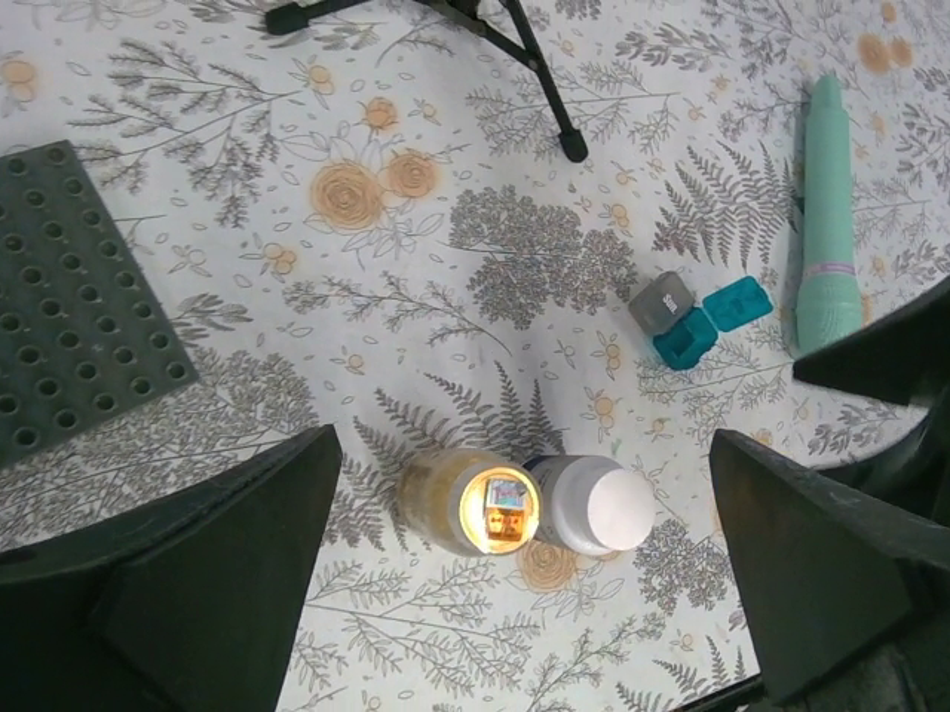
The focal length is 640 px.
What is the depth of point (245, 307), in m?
0.33
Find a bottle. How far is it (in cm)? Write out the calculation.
Pixel: (595, 496)
Edge pixels: (590, 456), (590, 555)
Size in pixels = 555 - 456 = 99 px
Real size: about 4.8 cm
Distance from the camera = focal length * real size / size in pixels = 640 * 4.8 / 99 = 31.0 cm
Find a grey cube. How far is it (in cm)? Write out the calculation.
Pixel: (661, 304)
Edge pixels: (638, 324), (685, 285)
Size in pixels = sqrt((685 - 638)^2 + (324 - 285)^2) = 61 px
Real size: about 4.2 cm
Distance from the camera = focal length * real size / size in pixels = 640 * 4.2 / 61 = 44.1 cm
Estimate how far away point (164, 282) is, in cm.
31.4
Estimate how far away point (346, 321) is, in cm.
34.8
